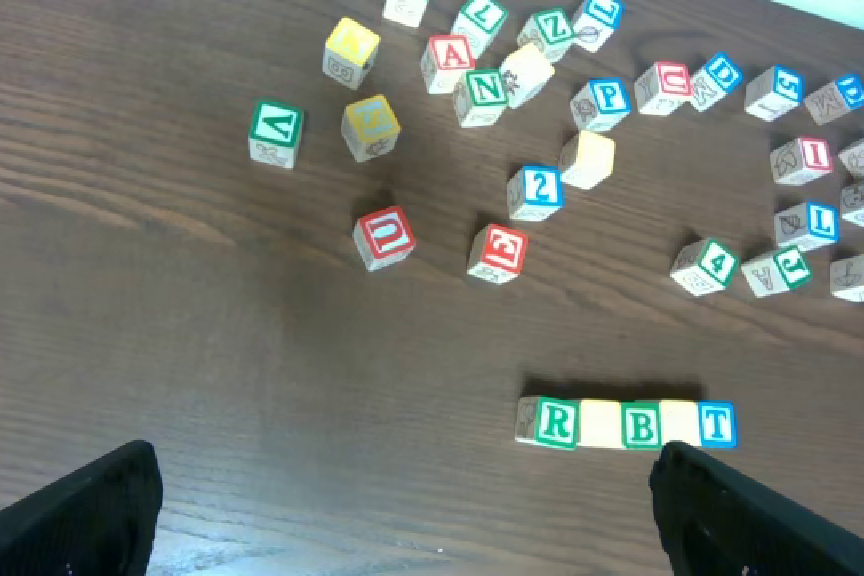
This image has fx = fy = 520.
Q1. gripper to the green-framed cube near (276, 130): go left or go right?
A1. left

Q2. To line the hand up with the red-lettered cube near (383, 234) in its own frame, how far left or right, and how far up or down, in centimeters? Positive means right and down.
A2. -1.3, 4.5

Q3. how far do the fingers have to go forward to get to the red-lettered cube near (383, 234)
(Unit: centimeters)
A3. 24.8

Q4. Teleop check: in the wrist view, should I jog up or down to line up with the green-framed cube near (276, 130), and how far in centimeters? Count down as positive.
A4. -1.6

